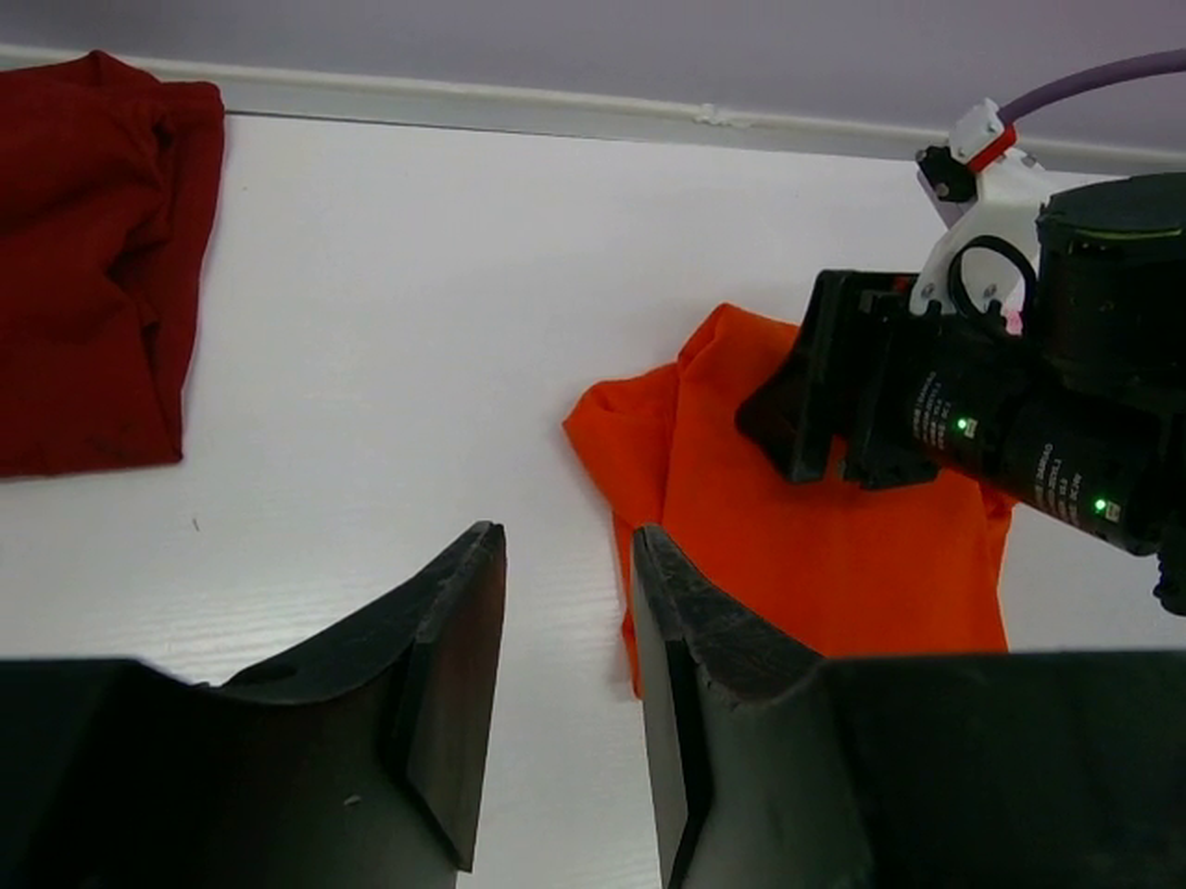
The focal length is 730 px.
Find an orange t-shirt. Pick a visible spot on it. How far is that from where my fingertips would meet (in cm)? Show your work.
Where the fingertips would meet: at (569, 534), depth ≈ 14.9 cm
Orange t-shirt: at (858, 573), depth ≈ 39.0 cm
Ahead = object depth − fingertip depth = 39.0 − 14.9 = 24.1 cm
Right of the fingertips ≈ 14.7 cm
Down from the fingertips ≈ 4.8 cm
Straight-line distance = √(ahead² + right² + down²) = √(24.1² + 14.7² + 4.8²) = 28.6 cm
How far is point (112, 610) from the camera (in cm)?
33.4
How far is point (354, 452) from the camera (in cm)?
37.9
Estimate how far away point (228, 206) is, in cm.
40.1
